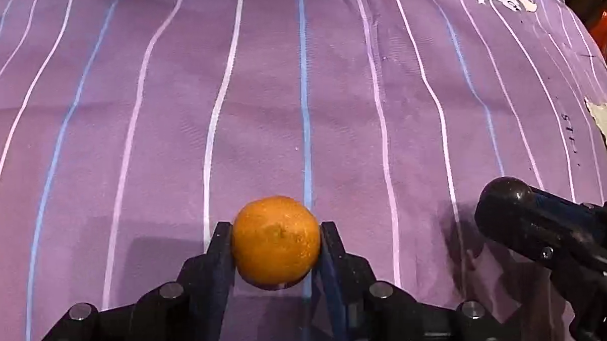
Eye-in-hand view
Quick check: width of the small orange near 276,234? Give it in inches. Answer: About 1.2 in.
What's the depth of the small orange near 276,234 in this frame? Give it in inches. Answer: About 4.1 in.
